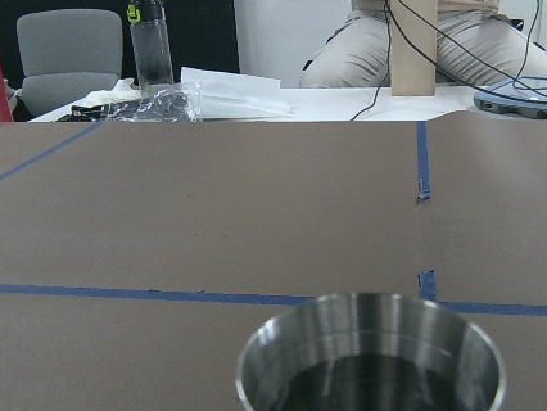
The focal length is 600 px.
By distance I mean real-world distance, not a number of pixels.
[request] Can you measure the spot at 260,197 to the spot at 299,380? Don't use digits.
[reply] thirty-eight centimetres
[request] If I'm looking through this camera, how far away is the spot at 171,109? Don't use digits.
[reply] one hundred five centimetres
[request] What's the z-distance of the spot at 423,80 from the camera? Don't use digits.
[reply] one hundred twenty-five centimetres
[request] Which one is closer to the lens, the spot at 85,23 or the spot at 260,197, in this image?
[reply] the spot at 260,197
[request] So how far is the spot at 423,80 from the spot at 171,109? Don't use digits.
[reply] fifty-four centimetres
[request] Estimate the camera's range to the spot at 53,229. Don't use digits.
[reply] forty-seven centimetres
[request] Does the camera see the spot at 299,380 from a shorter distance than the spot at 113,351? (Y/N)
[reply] Y
